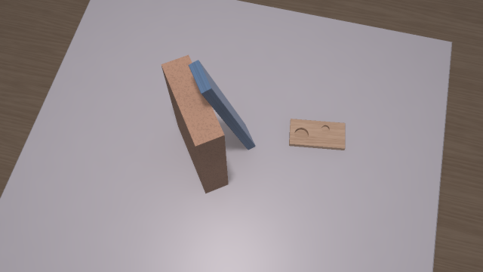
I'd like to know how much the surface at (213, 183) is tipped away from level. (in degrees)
90
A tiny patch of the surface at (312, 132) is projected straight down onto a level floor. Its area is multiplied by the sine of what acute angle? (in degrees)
89
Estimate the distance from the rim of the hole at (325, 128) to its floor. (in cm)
0.5
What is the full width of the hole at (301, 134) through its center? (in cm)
2.4
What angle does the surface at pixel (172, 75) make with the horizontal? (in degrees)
0
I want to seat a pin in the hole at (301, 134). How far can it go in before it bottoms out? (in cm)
0.7
